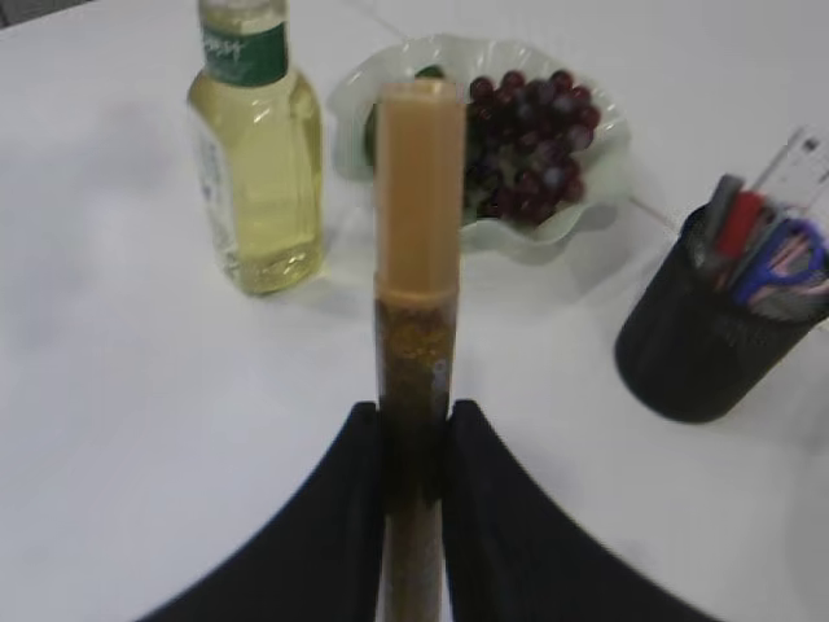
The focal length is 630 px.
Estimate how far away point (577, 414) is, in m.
0.377
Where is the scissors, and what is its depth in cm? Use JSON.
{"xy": [784, 259], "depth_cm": 33.6}
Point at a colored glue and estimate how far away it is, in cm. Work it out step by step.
Location: (417, 325)
Edges: (376, 349), (454, 349)
Size in the image = 454 - 376 = 78 px
Physical size ≈ 1.3 cm
Depth = focal length × physical size / size in the image = 630 × 1.3 / 78 = 10.5 cm
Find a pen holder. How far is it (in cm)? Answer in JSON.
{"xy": [706, 351], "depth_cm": 33.5}
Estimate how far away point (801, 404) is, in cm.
39.3
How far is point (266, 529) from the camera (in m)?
0.077
